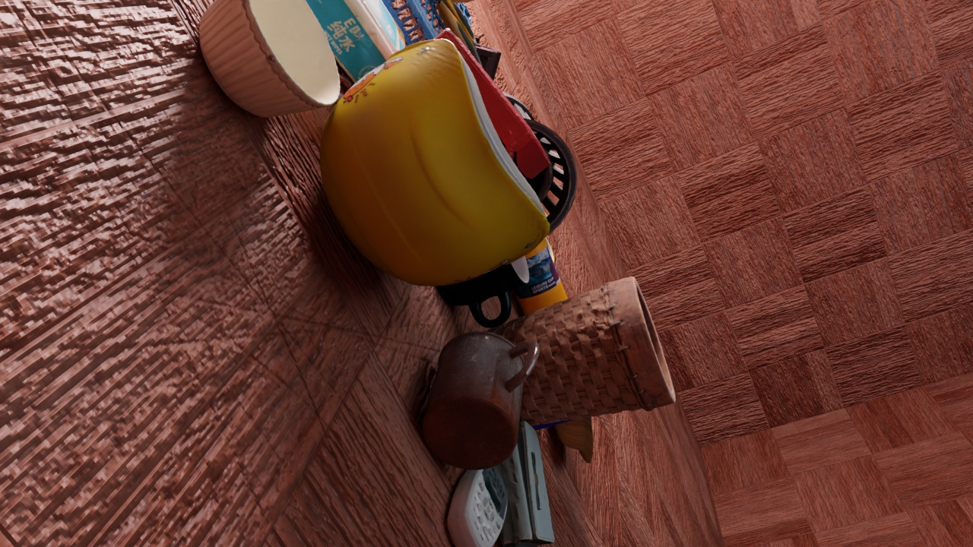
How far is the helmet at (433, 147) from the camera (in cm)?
61.9
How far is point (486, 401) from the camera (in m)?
0.613
